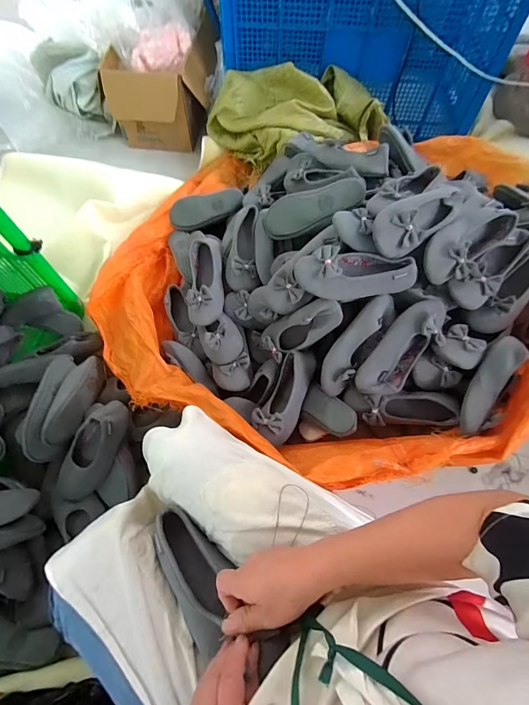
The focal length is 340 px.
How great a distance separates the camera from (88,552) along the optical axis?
437 mm

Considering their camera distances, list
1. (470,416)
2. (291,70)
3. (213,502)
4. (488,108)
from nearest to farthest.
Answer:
(213,502) < (470,416) < (291,70) < (488,108)

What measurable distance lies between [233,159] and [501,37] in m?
1.01

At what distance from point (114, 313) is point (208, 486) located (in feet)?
2.11

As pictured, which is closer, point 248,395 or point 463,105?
point 248,395

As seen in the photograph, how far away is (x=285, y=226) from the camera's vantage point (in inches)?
33.15

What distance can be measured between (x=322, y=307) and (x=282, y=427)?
264 millimetres

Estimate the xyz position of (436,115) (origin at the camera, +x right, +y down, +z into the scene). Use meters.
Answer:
(0.716, -0.987, 1.418)

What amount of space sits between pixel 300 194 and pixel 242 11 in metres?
0.85

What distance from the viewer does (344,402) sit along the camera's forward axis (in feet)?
2.43

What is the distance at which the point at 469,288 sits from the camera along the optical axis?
2.312ft

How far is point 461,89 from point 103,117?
4.766 feet

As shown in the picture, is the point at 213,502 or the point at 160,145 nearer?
the point at 213,502

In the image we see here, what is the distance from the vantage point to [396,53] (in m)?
1.22

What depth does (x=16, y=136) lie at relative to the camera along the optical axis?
56.01 inches

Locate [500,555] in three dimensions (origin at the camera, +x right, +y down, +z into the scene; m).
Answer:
(0.192, 0.165, 0.276)

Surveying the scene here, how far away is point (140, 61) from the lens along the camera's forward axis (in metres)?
1.25

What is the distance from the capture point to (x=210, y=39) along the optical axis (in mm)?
1446

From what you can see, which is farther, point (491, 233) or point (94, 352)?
point (94, 352)

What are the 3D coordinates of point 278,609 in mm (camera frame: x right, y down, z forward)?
(15, 264, 347)

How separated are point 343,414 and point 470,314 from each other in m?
0.37

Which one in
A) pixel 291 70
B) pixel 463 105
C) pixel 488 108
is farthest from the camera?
pixel 488 108

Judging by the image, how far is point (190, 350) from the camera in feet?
2.83
